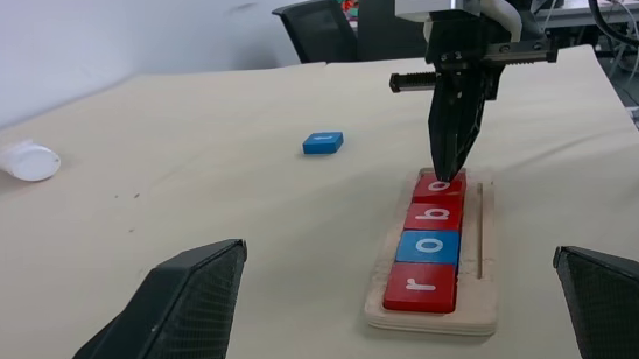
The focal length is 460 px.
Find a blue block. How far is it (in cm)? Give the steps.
Position in the image: (323, 141)
Edges: (303, 142), (342, 142)
Apparent size = 342 - 303 = 39 px
Actual size ~ 3.6 cm
Depth = focal length * actual size / apparent size = 460 * 3.6 / 39 = 42.5 cm
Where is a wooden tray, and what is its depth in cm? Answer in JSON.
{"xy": [478, 300], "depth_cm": 22.4}
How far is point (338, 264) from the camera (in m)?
0.28
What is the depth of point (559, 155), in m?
0.37
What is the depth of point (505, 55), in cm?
27.0
